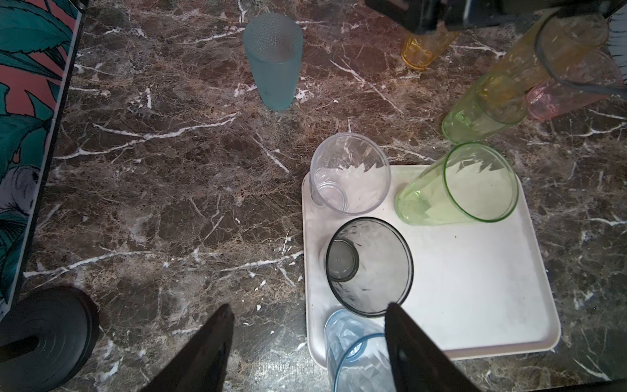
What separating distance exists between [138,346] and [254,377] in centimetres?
15.8

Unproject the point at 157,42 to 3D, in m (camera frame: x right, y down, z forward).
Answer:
(-0.278, -0.255, 0.407)

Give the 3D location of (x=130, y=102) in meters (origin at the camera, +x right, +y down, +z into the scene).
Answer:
(-0.301, -0.139, 0.374)

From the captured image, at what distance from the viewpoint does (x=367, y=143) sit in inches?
9.27

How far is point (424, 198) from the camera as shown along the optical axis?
271 millimetres

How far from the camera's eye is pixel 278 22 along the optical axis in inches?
11.85

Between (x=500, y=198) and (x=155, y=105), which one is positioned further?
(x=155, y=105)

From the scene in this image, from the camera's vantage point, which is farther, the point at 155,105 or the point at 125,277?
the point at 155,105

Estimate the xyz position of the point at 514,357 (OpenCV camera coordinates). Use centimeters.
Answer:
(30.5, 23.1, 32.4)

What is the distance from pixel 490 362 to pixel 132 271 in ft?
1.742

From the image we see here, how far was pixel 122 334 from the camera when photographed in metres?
0.293

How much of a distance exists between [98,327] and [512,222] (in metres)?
0.642

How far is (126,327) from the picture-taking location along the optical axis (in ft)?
0.968

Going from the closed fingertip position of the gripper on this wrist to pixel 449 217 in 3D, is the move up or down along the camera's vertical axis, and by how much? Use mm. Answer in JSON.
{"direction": "up", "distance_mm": 22}

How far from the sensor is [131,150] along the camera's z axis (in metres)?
0.354

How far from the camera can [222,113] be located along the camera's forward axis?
15.07 inches

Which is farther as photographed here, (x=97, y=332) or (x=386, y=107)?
(x=386, y=107)

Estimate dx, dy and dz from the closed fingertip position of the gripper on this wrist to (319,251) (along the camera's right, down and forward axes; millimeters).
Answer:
(18, 37, 241)

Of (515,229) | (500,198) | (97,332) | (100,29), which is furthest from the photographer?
(100,29)

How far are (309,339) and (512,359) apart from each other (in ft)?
0.992

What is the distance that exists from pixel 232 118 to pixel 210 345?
14.30 inches

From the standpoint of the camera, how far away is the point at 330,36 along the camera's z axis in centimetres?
44.3

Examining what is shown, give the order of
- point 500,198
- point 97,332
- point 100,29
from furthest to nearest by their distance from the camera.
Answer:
point 100,29
point 97,332
point 500,198

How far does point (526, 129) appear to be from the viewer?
16.70 inches

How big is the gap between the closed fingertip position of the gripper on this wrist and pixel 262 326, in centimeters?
25.7

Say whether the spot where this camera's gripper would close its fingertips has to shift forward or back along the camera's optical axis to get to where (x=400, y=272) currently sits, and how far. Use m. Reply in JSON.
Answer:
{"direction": "forward", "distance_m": 0.125}

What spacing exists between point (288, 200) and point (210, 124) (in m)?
0.182
